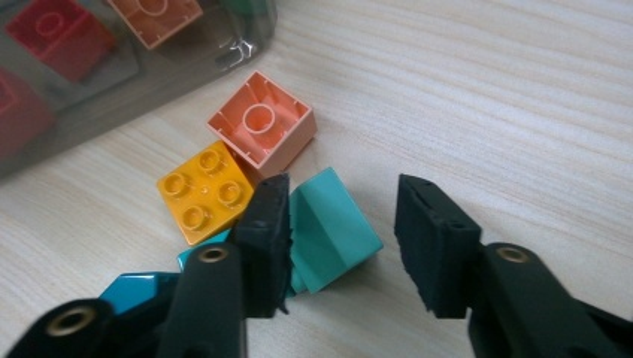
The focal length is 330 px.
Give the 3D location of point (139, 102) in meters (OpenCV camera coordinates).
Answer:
(-0.088, -0.038, 0.161)

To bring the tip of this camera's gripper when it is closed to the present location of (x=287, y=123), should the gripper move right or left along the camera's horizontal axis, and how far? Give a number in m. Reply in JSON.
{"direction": "left", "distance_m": 0.021}

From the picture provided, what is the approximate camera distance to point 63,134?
0.511ft

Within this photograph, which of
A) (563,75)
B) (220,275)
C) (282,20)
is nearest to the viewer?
(220,275)

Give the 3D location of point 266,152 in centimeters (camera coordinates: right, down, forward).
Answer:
(-2.0, -1.1, 13.3)

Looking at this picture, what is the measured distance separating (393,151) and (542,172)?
0.06m

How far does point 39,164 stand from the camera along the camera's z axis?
162 millimetres

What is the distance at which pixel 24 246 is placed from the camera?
0.15 metres

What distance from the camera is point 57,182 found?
0.518 ft

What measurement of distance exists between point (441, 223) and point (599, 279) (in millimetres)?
94

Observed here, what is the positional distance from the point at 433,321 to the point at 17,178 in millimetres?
205

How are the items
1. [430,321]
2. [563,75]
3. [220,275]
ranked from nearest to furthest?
[220,275] → [430,321] → [563,75]

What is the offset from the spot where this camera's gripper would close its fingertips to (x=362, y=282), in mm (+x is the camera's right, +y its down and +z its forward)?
(9, 35, 16)

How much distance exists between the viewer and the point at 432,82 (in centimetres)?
15.0

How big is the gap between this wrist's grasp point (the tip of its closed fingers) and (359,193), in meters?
0.03

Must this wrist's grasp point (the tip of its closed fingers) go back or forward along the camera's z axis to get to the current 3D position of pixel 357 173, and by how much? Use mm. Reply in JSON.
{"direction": "forward", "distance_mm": 29}

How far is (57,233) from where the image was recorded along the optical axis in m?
0.15

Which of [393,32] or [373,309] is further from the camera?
[393,32]

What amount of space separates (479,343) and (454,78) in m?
0.12

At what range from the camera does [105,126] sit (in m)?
0.16

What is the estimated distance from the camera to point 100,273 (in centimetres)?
14.2

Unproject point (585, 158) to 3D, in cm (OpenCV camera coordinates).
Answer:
(11.0, -0.8, 13.1)

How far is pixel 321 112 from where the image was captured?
0.15 metres

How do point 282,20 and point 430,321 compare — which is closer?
point 430,321

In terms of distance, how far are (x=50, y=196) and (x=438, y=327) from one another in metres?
0.18

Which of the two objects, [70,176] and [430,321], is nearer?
[430,321]

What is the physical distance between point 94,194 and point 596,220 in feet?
0.71
